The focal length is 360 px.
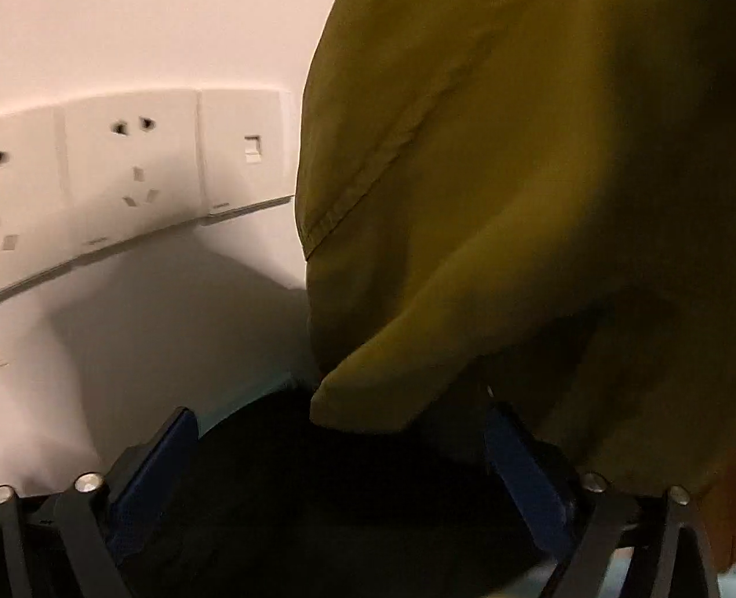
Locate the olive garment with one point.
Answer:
(540, 171)

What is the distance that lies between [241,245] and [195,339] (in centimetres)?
7.8

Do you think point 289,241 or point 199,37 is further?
point 289,241

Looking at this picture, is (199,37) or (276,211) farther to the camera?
(276,211)

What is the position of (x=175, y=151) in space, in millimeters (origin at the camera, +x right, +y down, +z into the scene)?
(-121, -96, 190)

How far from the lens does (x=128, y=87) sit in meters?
0.15

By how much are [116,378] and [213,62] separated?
22.6 centimetres

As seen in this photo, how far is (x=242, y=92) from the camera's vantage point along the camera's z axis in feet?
0.72

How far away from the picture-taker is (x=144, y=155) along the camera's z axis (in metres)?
0.17

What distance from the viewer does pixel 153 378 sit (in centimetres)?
20.9

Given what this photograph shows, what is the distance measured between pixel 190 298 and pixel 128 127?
124 millimetres

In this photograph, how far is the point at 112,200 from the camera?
0.16m

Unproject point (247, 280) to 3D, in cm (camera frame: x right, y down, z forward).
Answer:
(-9.3, -1.4, 26.6)

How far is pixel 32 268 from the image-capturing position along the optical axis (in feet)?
0.42

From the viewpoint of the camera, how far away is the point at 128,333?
190 mm

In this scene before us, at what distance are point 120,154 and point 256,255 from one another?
0.433 ft

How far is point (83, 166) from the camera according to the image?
14.2 centimetres

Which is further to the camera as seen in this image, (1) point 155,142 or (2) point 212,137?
(2) point 212,137
